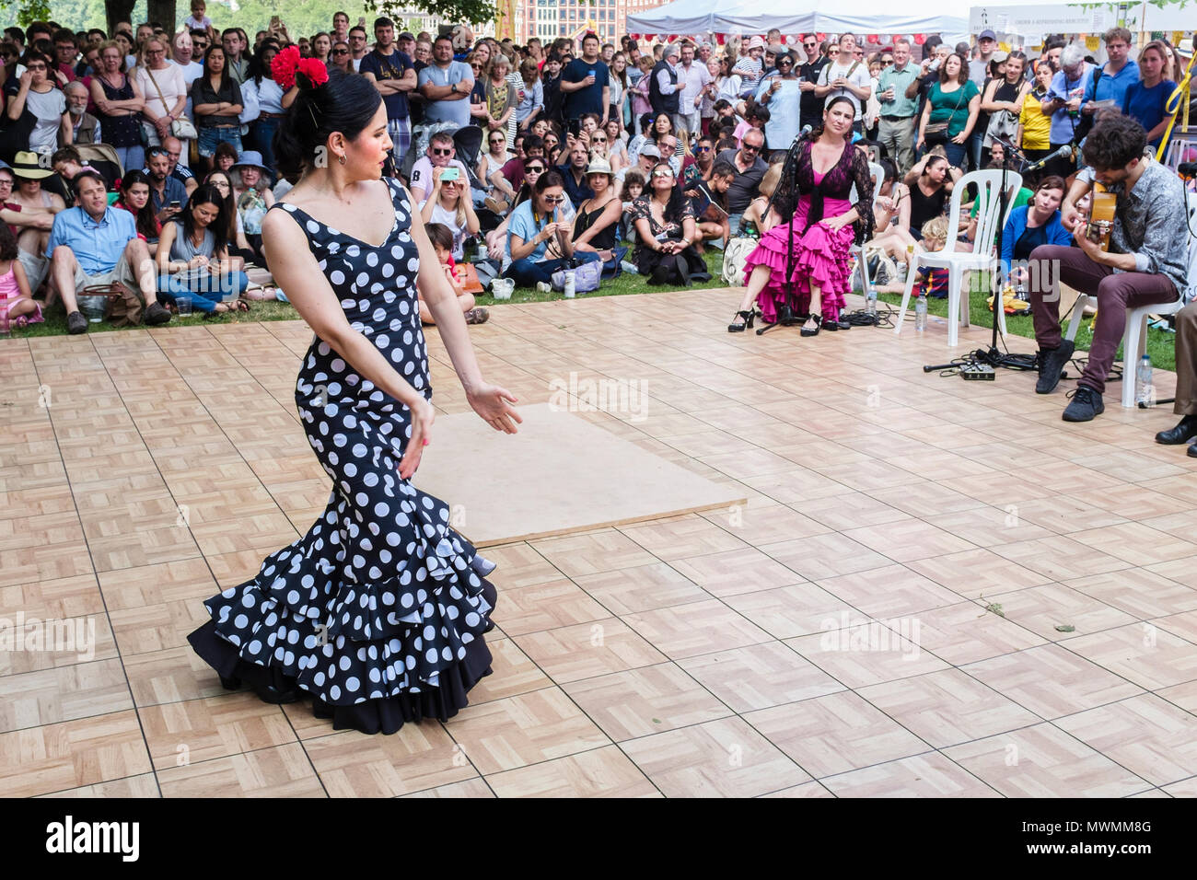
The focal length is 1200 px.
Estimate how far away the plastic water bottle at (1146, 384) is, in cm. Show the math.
Edges: (1143, 355), (1147, 408)
True span ~ 27.8 cm
Span in the image = sqrt((1147 - 1143)**2 + (408 - 355)**2) = 53 px
Depth = focal length * true span / span in the image = 1200 * 27.8 / 53 = 629.4 cm
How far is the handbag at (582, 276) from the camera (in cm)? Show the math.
Edges: (551, 283), (602, 267)
True span ~ 41.5 cm
Span in the image = sqrt((602 - 551)**2 + (283 - 267)**2) = 53 px
Depth = focal length * true span / span in the image = 1200 * 41.5 / 53 = 939.6 cm
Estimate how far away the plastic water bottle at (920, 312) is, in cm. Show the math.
Edges: (921, 294), (921, 331)
True span ~ 24.5 cm
Span in the image = 331 - 294 = 37 px
Depth = focal length * true span / span in the image = 1200 * 24.5 / 37 = 794.6 cm
